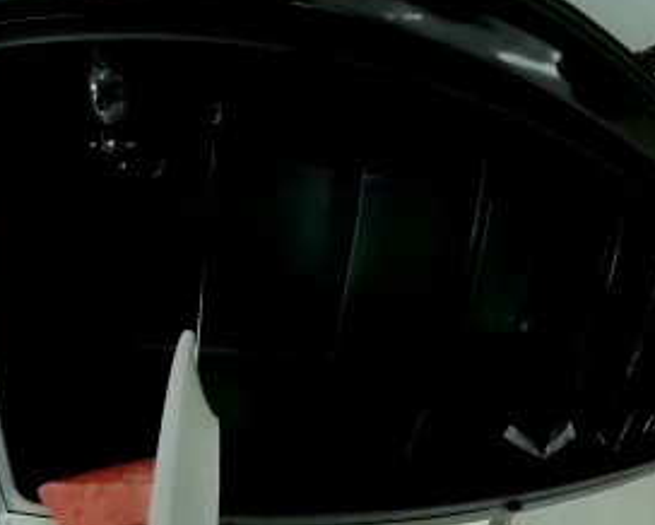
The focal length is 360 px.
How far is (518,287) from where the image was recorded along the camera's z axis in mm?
725

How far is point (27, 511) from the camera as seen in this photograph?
0.17 m

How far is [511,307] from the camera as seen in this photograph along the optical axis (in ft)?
2.37

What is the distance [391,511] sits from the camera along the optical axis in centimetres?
29.2

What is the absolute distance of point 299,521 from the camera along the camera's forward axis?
0.26m

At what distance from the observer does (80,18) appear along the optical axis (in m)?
0.15

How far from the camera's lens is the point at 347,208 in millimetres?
572

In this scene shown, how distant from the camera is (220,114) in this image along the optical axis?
28.3cm

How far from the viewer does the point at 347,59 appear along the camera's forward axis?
0.22 meters
